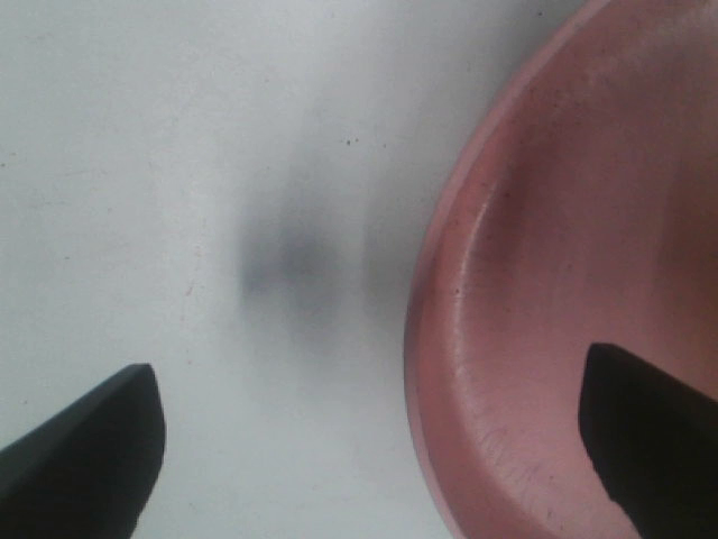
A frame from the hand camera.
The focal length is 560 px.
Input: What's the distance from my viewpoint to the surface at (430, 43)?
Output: 14.4 cm.
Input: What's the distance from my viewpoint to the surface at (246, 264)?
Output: 15.6 cm.
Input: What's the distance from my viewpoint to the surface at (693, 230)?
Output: 15.0 cm.
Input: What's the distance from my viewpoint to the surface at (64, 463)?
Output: 8.8 cm.
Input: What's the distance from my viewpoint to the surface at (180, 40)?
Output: 14.3 cm.
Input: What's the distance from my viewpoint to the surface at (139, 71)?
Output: 14.4 cm.
